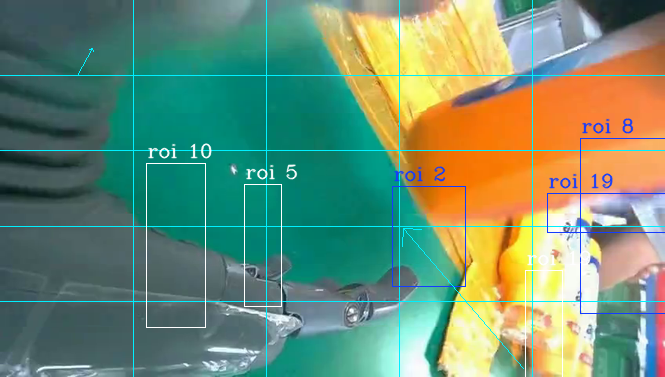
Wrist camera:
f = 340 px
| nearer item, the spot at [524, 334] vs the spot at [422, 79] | The spot at [422, 79]. |
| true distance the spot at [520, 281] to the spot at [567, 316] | 10.7 cm. |
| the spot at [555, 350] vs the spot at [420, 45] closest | The spot at [420, 45]. |
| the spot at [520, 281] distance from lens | 43.8 cm. |
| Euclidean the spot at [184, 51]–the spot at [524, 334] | 49.9 cm. |
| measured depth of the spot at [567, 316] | 47.0 cm. |
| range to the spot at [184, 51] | 16.7 cm. |
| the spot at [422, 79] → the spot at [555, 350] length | 42.0 cm. |
